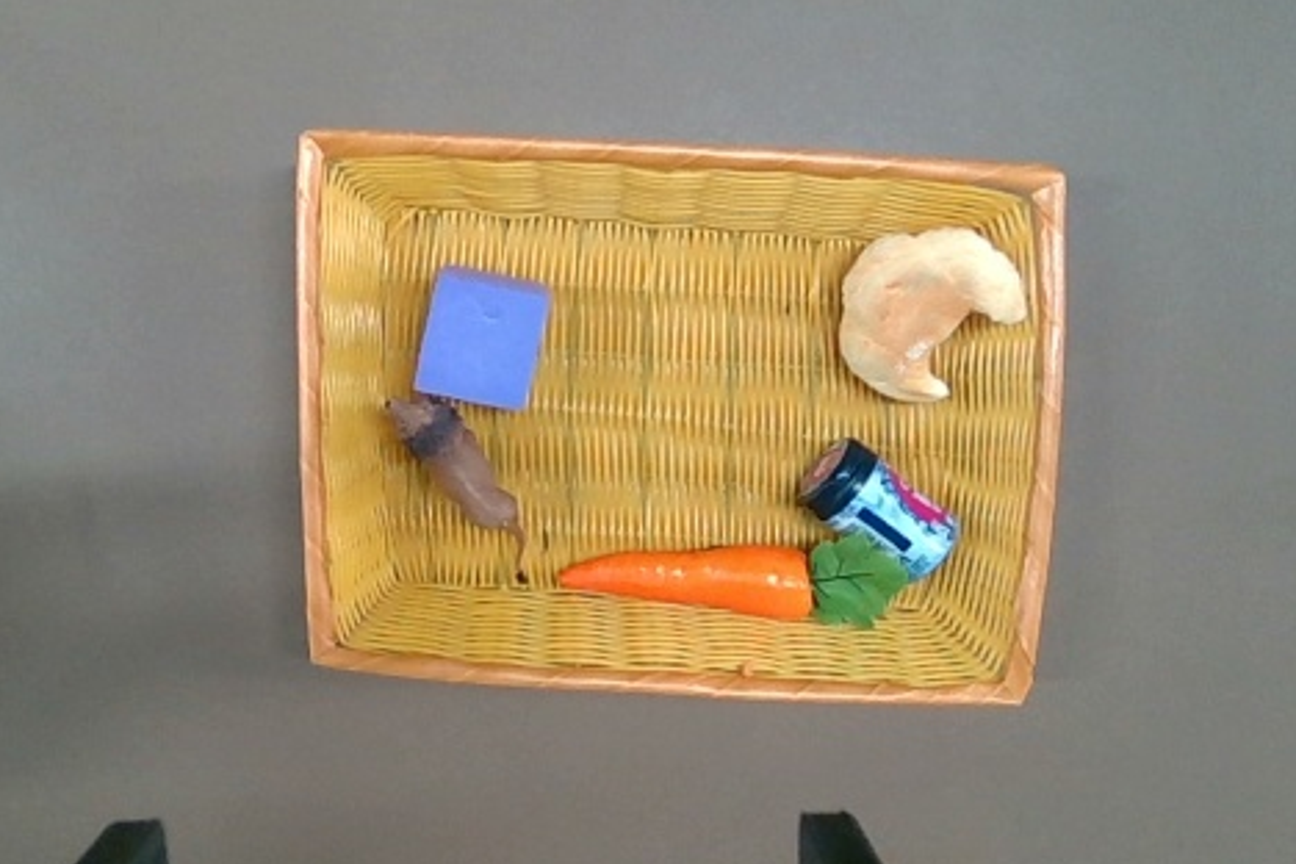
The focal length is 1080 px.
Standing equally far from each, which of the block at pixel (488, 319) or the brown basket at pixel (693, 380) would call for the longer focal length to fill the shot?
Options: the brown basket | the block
the block

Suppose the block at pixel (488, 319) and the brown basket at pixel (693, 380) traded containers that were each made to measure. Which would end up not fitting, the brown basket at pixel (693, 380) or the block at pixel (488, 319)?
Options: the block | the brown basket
the brown basket

